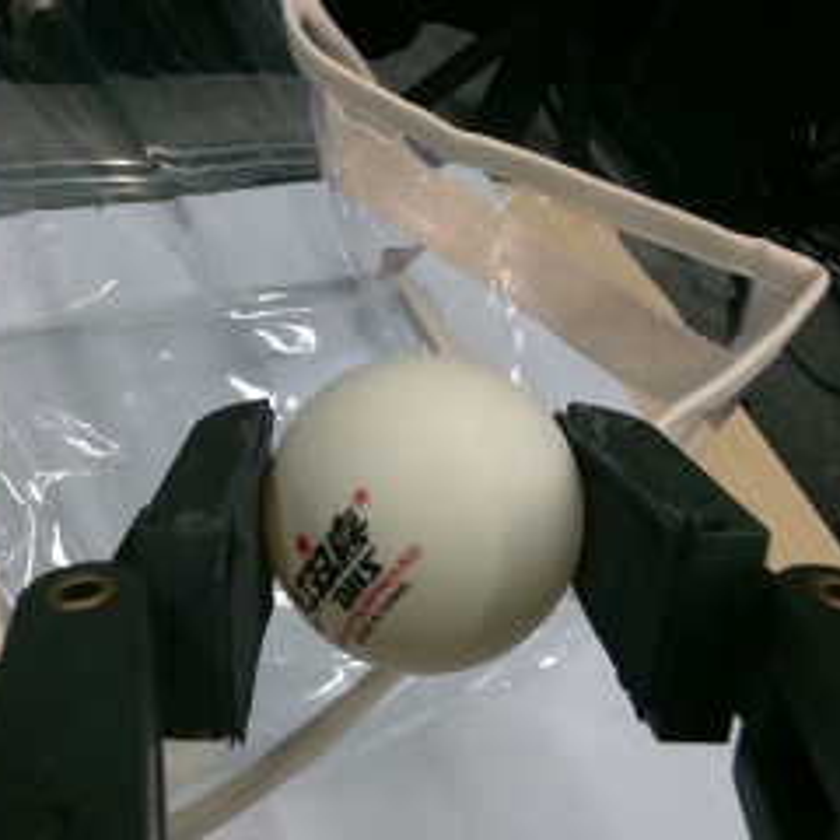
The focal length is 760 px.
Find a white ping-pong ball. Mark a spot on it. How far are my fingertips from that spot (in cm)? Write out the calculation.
Where the fingertips would meet: pixel (416, 463), depth ≈ 11.2 cm
White ping-pong ball: pixel (425, 491), depth ≈ 7.7 cm
Forward = object depth − fingertip depth = 7.7 − 11.2 = -3.5 cm
Right of the fingertips ≈ -0.2 cm
Down from the fingertips ≈ 0.1 cm
Distance = √(forward² + right² + down²) = √((-3.5)² + (-0.2)² + 0.1²) = 3.5 cm
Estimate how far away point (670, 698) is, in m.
0.074
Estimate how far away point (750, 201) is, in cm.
150.2
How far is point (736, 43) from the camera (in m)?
1.308
